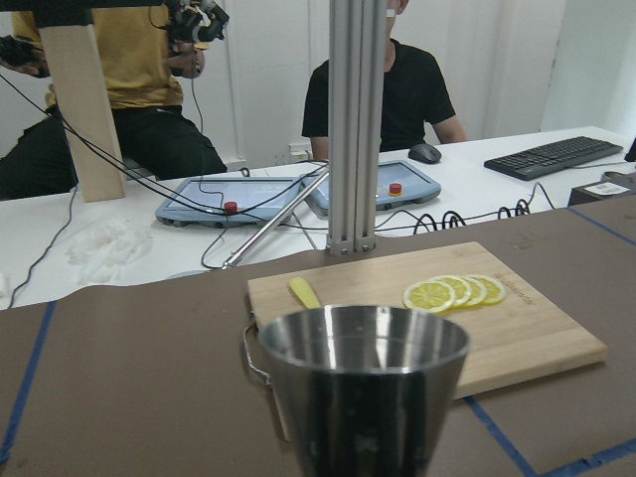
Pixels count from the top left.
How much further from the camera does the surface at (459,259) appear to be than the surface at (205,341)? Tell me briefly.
0.107 m farther.
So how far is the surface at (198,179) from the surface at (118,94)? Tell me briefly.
Roughly 0.512 m in a straight line.
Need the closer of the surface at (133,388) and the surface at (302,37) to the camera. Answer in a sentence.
The surface at (133,388) is nearer the lens.
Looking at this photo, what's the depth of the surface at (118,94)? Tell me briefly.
1.433 m, roughly.
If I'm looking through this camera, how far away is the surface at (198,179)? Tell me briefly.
1.164 m from the camera.
